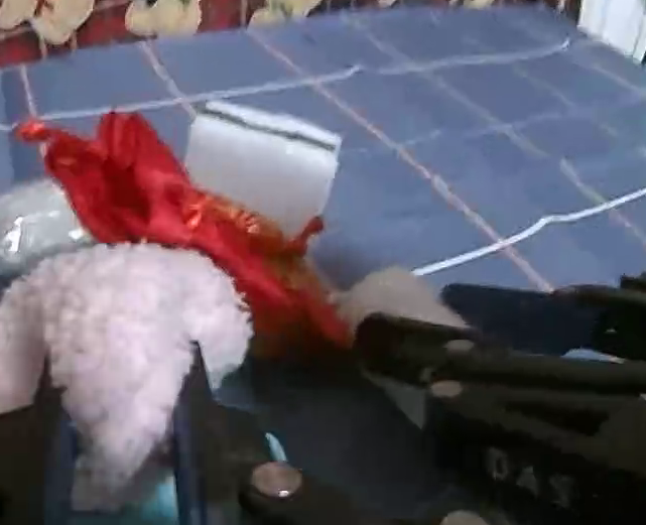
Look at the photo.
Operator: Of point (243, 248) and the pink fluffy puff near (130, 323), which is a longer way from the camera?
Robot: That would be point (243, 248).
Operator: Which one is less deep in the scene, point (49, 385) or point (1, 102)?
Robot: Point (49, 385) is the nearer one.
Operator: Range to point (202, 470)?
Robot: I'd say 8.2cm.
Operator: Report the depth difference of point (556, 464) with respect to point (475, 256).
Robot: -17.5cm.
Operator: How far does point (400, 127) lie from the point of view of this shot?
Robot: Point (400, 127) sits about 35.5cm away.
